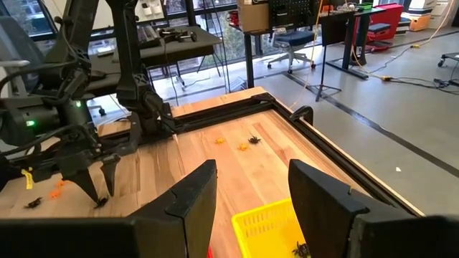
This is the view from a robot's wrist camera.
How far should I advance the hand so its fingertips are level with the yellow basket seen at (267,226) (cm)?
19.7

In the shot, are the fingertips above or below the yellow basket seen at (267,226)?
above

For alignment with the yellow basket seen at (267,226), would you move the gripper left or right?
right

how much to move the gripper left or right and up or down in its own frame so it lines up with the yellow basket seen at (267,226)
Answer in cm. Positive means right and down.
4.2, 22.0

